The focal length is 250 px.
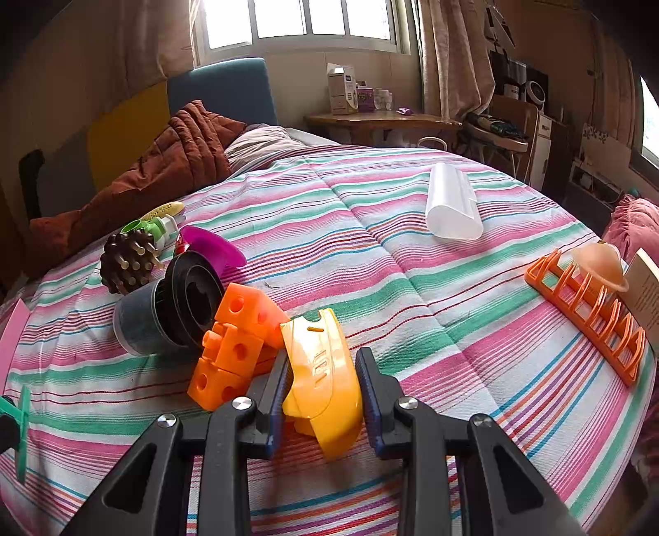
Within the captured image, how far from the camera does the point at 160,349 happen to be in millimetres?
121

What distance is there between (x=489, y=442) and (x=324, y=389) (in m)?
0.06

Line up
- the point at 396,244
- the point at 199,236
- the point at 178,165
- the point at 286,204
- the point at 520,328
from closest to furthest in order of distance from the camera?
1. the point at 520,328
2. the point at 199,236
3. the point at 396,244
4. the point at 286,204
5. the point at 178,165

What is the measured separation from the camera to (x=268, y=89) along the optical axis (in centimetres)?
69.7

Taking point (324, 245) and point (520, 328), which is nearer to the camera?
point (520, 328)

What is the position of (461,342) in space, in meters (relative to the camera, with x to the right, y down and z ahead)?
(0.076, 0.030, 0.123)

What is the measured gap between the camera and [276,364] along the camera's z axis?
0.10 m

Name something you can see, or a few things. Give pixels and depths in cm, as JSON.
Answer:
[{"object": "black cylinder", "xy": [173, 313], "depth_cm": 10.6}, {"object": "brown quilt", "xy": [165, 173], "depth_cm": 33.1}]

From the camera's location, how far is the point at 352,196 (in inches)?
10.74

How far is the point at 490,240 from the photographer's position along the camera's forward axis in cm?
19.4

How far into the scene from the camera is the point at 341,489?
0.254ft

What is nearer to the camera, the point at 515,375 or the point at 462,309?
the point at 515,375

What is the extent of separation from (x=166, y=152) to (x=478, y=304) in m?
0.53

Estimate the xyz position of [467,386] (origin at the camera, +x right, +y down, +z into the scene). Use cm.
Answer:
(7.1, 4.8, 10.4)

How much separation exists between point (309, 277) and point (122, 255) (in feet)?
0.50

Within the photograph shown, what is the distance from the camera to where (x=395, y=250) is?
190 millimetres

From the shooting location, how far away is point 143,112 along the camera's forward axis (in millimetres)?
563

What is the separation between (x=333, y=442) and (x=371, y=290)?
102 mm
